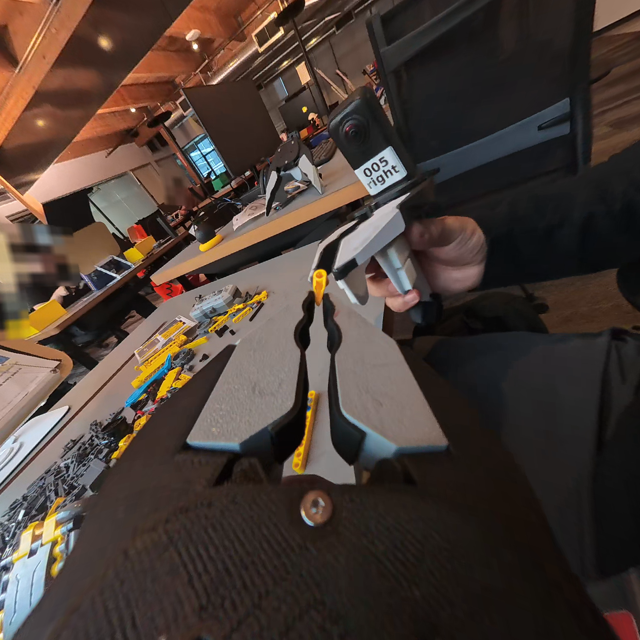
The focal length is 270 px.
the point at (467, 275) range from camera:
24 centimeters
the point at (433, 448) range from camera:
6 centimeters
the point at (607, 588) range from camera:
15 centimeters
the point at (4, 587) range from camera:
14 centimeters
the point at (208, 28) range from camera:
495 centimeters
